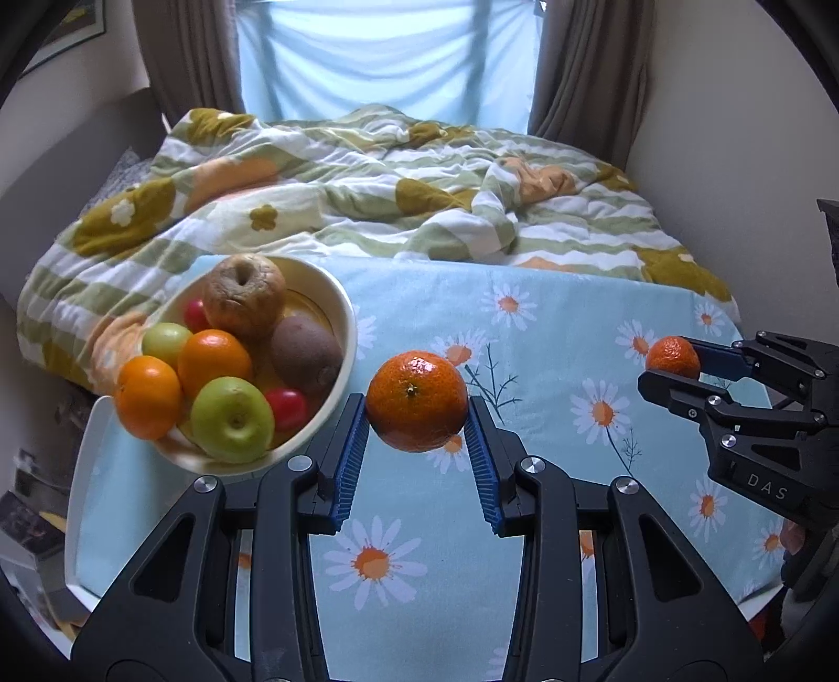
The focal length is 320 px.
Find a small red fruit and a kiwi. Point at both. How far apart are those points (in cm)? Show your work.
Small red fruit: pixel (289, 406), depth ≈ 19.5 cm
Kiwi: pixel (307, 356), depth ≈ 20.6 cm
Gap in the image plane ≈ 3.4 cm
Depth gap = 20.6 - 19.5 = 1.1 cm
Distance = √(gap in the image plane² + depth gap²) = √(3.4² + 1.1²) = 3.6 cm
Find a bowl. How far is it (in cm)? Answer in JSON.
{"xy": [315, 294], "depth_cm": 27.2}
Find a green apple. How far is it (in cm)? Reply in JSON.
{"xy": [231, 417], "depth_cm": 15.2}
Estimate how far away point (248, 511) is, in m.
0.063
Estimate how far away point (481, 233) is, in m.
0.546
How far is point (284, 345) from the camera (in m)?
0.210
